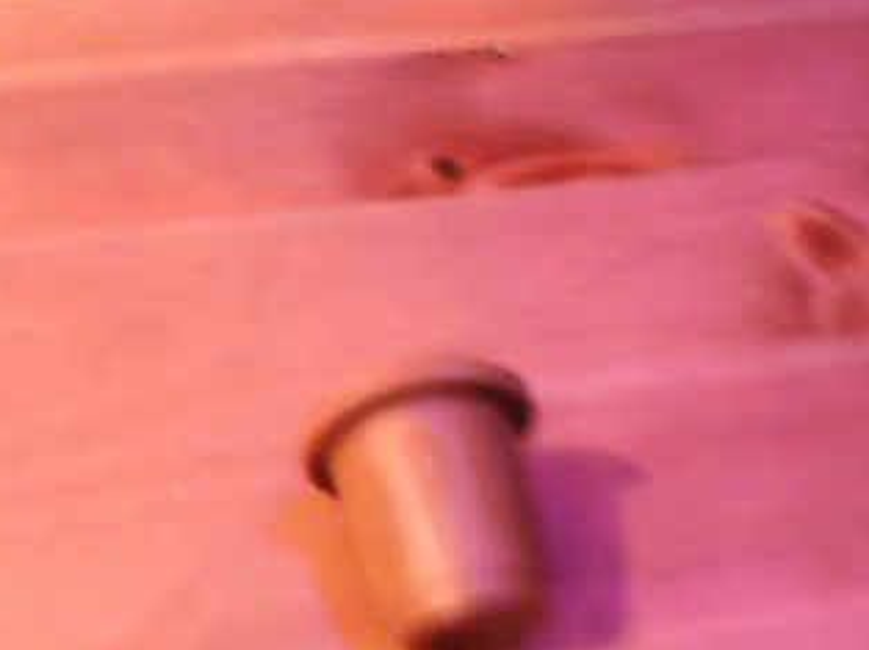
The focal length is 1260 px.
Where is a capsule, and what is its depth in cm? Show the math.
Pixel: (430, 504)
Endpoints: (351, 556), (529, 486)
Size in pixels = √((529 − 351)² + (556 − 486)²) = 191 px
Physical size ≈ 2.3 cm
Depth = focal length × physical size ÷ size in pixels = 1260 × 2.3 ÷ 191 = 15.2 cm
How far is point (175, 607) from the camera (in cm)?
16.2
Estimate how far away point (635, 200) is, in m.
0.222
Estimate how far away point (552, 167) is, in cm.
22.8
